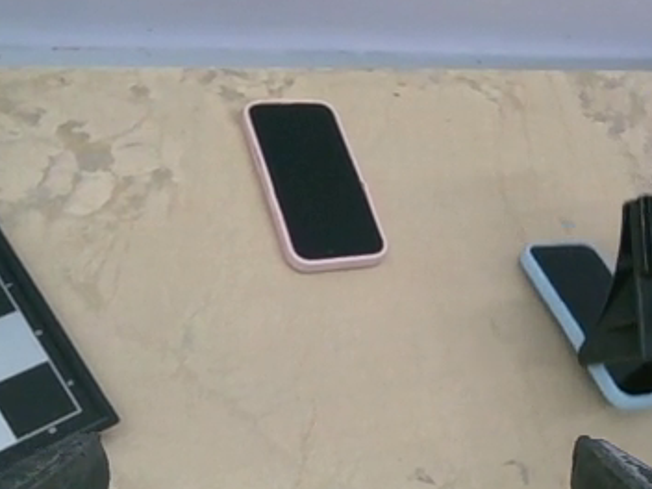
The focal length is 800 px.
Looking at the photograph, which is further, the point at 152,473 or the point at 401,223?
the point at 401,223

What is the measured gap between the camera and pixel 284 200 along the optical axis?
0.574 m

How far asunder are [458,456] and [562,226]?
241 mm

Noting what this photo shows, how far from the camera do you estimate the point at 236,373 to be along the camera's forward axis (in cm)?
49.6

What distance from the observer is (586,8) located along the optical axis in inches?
30.18

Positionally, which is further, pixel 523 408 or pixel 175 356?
pixel 523 408

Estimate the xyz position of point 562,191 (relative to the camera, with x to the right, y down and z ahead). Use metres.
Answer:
(0.203, -0.045, 0.677)

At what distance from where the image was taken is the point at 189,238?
1.795 feet

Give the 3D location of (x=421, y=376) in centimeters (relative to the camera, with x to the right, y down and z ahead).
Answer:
(6.5, 9.0, 53.0)

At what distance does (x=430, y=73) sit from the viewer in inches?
28.39

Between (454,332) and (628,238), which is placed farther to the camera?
(454,332)

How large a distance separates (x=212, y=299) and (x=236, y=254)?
0.131 feet

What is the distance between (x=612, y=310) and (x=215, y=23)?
37.9 centimetres

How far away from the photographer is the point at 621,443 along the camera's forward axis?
0.542 m

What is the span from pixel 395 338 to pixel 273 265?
98 mm

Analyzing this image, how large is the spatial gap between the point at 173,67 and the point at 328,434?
0.316 metres

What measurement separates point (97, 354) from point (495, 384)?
26.4 cm

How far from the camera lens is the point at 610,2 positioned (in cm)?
77.1

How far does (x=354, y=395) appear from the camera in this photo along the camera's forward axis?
509 millimetres

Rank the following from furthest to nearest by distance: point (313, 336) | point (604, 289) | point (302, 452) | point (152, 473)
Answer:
point (604, 289) > point (313, 336) > point (302, 452) > point (152, 473)

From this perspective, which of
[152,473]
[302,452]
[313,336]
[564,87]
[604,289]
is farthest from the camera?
[564,87]

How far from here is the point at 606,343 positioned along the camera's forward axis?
51.1 centimetres

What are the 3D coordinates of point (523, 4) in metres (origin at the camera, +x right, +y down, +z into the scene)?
(0.181, -0.217, 0.739)
